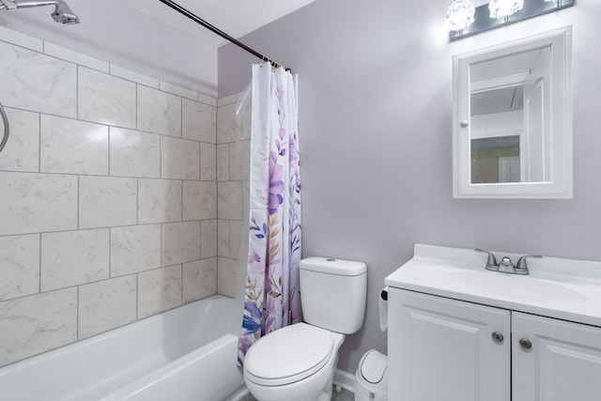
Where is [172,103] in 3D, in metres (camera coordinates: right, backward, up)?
(-0.94, -2.11, 0.71)

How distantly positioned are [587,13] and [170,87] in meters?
2.31

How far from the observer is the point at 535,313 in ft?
2.99

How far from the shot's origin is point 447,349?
1.05 metres

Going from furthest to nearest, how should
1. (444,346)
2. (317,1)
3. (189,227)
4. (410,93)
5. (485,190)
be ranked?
(189,227), (317,1), (410,93), (485,190), (444,346)

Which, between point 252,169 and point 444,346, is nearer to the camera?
point 444,346

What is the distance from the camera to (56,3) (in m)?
1.26

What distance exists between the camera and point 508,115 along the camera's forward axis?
4.24 ft

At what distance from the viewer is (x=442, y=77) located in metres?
1.46

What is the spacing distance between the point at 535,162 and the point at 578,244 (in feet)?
1.23

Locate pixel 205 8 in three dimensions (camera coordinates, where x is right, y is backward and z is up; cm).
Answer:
(-65, -197, 131)

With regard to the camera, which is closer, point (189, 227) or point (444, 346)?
point (444, 346)

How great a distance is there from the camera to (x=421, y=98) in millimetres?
1518

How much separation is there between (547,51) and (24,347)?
2794 mm

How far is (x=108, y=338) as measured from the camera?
5.61ft

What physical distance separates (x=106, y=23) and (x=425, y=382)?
8.33 ft

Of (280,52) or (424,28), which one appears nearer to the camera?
(424,28)

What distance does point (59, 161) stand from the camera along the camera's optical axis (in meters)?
1.57

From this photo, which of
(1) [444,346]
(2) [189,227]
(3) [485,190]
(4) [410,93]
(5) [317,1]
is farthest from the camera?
(2) [189,227]

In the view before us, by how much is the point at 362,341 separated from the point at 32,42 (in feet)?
7.95

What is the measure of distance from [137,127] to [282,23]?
1.23 meters

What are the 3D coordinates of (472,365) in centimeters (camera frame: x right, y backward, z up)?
(60, -101, -58)

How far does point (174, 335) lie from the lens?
2045 mm
